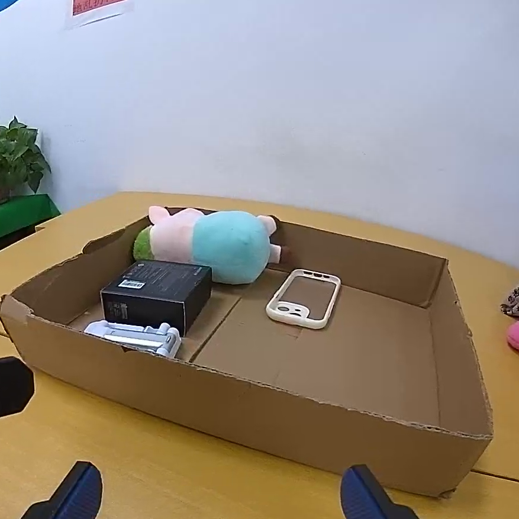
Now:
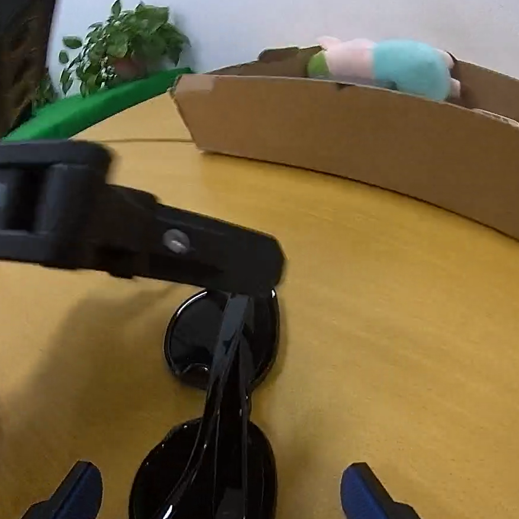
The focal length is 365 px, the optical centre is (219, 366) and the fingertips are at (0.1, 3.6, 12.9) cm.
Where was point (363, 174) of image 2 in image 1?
[161, 413]
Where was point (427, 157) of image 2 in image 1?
[205, 407]
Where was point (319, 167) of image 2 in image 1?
[125, 402]
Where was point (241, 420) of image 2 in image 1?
out of view
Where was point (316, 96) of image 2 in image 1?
[109, 351]
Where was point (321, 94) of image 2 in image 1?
[112, 351]
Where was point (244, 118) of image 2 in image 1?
[55, 352]
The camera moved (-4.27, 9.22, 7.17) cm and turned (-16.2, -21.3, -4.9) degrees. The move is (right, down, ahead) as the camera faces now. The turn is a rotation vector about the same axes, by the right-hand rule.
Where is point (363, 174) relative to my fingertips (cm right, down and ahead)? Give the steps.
In image 1: (161, 413)
Lens distortion: too large to triangulate
Estimated depth ≈ 22.5 cm
Right of the camera ≈ 10.5 cm
Down from the camera ≈ -14.1 cm
Offset = (right, down, depth) − fingertips = (10.5, -14.1, 22.5) − (0.1, 3.6, 12.9) = (10.4, -17.7, 9.6) cm
Is that point where the fingertips would close? no
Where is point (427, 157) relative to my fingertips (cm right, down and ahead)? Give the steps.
In image 1: (205, 407)
Lens distortion: too large to triangulate
Estimated depth ≈ 17.7 cm
Right of the camera ≈ 13.3 cm
Down from the camera ≈ -13.4 cm
Offset = (right, down, depth) − fingertips = (13.3, -13.4, 17.7) − (0.1, 3.6, 12.9) = (13.2, -17.0, 4.8) cm
Is that point where the fingertips would close? no
